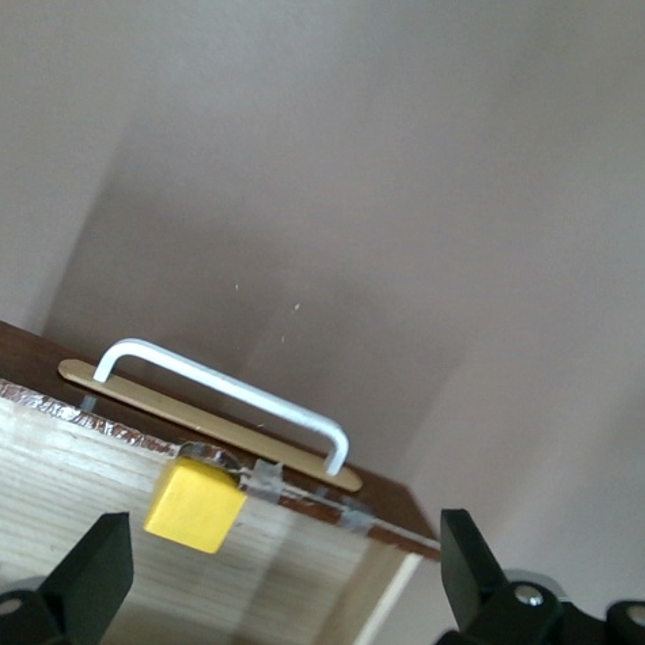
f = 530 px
* **the handle at (x=228, y=386) relative to gripper:** 44 mm left, then 6 mm up, then 161 mm forward
* **the block at (x=196, y=503) separation from fingertips:** 170 mm
